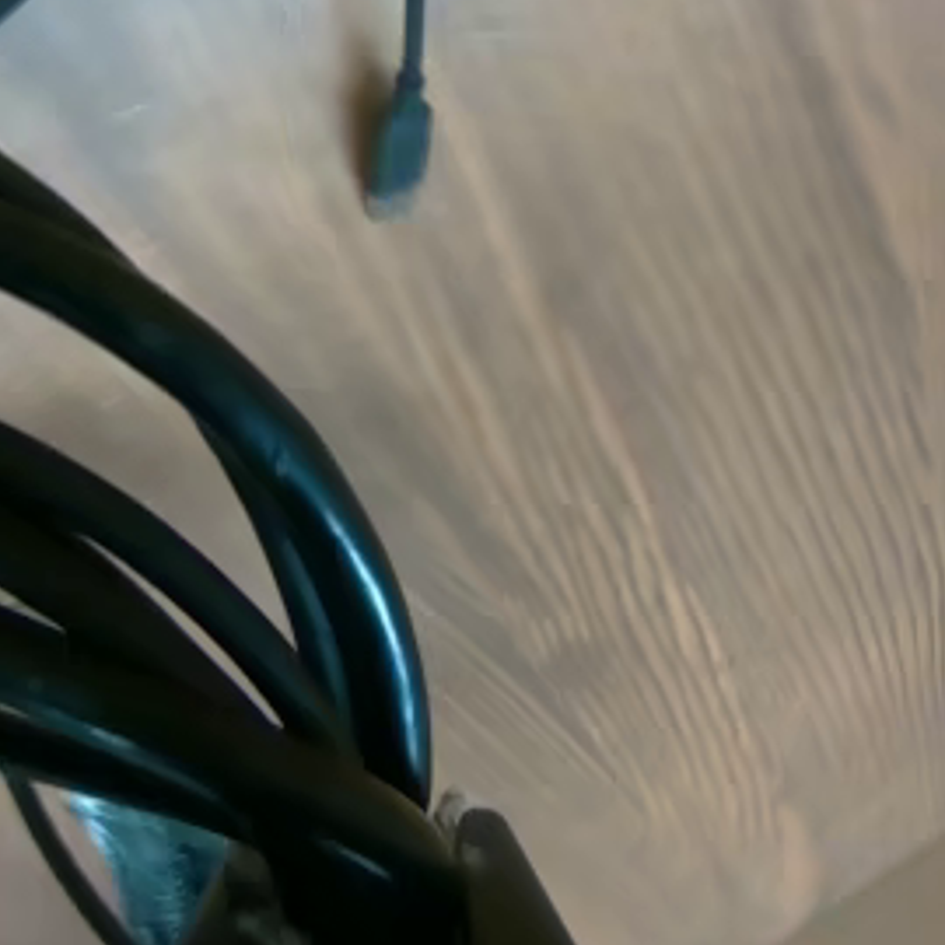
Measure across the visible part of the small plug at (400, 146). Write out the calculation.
Actual size ≈ 3.7 cm
Edge pixels: (389, 217), (413, 75)
Apparent size = √((413 - 389)² + (217 - 75)²) = 144 px
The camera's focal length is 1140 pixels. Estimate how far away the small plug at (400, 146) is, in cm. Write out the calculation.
Distance from the camera = focal length × actual size / apparent size = 1140 × 3.7 / 144 = 29.3 cm
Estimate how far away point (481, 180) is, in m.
0.302
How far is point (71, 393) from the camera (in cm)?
29.3
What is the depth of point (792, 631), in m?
0.540
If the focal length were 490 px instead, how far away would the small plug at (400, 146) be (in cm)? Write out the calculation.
Distance from the camera = focal length × actual size / apparent size = 490 × 3.7 / 144 = 12.6 cm
